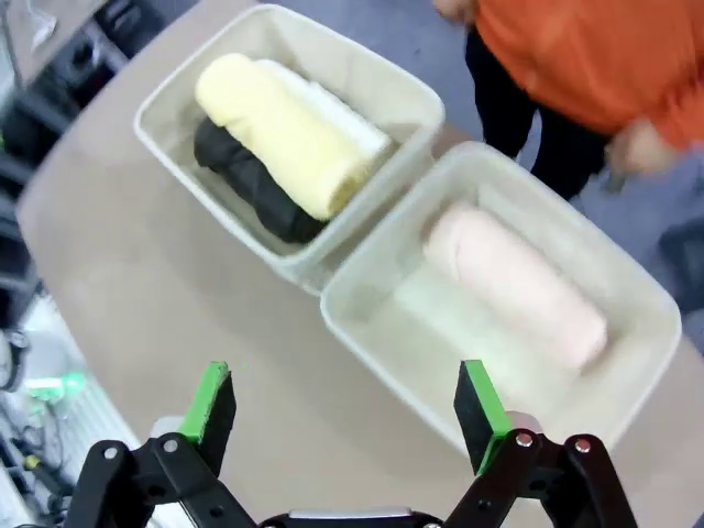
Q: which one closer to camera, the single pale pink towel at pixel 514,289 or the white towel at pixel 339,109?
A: the single pale pink towel
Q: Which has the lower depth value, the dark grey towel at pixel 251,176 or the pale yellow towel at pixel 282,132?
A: the pale yellow towel
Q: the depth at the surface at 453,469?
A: 39.6 cm
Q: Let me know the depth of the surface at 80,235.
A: 54.1 cm
